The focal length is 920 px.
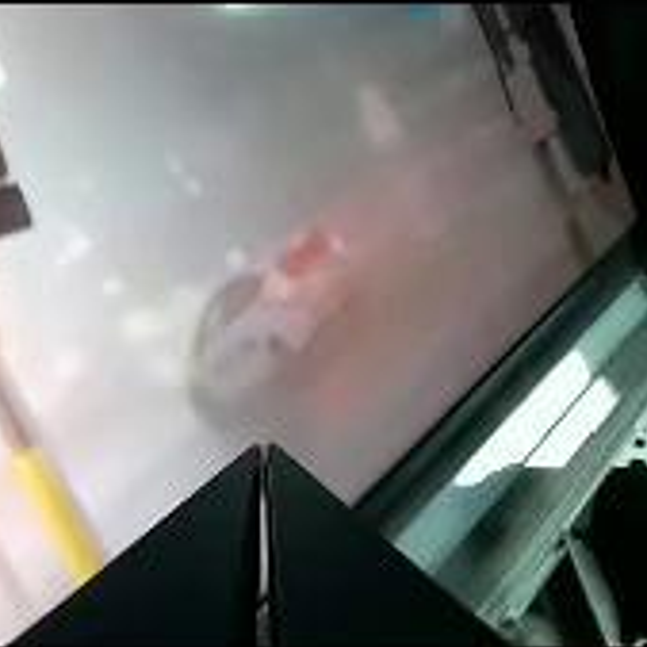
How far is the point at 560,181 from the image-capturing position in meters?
0.851

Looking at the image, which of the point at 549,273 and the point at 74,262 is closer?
the point at 74,262

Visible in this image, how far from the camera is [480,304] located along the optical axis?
2.476 feet

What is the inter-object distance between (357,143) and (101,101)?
0.699ft

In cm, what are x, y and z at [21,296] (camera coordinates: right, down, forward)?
(-15.9, -1.4, 47.4)

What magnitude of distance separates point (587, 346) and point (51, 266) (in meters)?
0.511

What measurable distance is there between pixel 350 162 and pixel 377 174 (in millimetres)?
28

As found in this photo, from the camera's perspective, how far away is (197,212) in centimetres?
56.1

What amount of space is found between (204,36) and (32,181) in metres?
0.162

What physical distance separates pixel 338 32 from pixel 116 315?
0.284 meters

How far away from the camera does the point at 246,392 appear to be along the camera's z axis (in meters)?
0.576

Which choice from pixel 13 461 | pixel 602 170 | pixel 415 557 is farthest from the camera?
pixel 602 170

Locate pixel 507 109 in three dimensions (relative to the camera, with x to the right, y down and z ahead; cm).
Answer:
(15.7, -18.3, 80.3)

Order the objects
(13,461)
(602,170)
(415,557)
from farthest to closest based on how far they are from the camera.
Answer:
1. (602,170)
2. (415,557)
3. (13,461)

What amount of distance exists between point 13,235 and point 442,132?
1.255 feet

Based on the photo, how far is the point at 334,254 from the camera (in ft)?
2.109

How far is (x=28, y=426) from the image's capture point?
1.543 feet

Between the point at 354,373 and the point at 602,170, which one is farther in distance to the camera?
the point at 602,170

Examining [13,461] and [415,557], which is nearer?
[13,461]

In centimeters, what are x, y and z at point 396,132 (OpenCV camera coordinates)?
(5.4, -14.4, 69.9)

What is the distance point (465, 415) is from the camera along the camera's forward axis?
0.722 meters

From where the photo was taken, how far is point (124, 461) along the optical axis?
50.8 cm

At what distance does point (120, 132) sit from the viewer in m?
0.526
